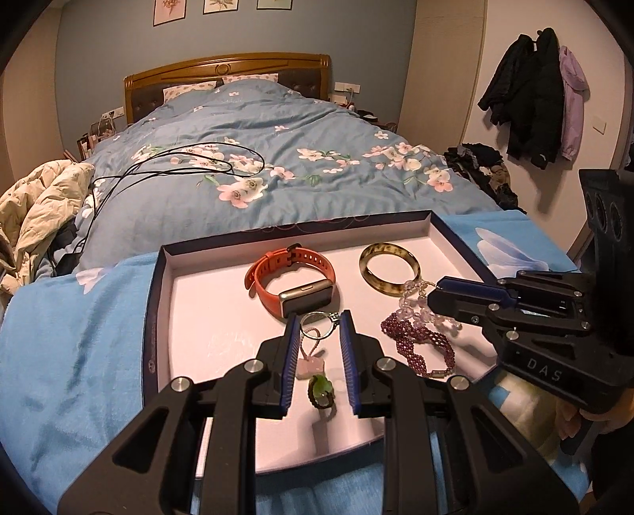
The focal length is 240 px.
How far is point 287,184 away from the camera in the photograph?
57.4 centimetres

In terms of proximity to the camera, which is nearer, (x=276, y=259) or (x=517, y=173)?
(x=276, y=259)

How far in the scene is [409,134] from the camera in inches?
85.41

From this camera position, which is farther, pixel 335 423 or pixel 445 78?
pixel 445 78

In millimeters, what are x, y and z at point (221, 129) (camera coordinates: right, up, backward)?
(-363, 475, -773)

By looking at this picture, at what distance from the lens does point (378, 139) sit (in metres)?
0.855

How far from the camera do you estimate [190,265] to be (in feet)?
0.670

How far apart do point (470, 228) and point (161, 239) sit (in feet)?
1.577

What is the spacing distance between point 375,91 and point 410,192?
202.4 centimetres

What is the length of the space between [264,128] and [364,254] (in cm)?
91.5

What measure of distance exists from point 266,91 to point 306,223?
5.488 feet

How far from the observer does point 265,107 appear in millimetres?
1157

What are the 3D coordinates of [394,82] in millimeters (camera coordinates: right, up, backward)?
(776, 1765, -1935)

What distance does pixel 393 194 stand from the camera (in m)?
0.592

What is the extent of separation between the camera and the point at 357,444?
0.117 meters

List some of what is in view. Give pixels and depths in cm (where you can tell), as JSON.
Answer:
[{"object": "silver key ring", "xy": [317, 324]}, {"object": "tray", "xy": [155, 317], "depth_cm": 14.6}]

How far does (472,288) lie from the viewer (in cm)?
13.8
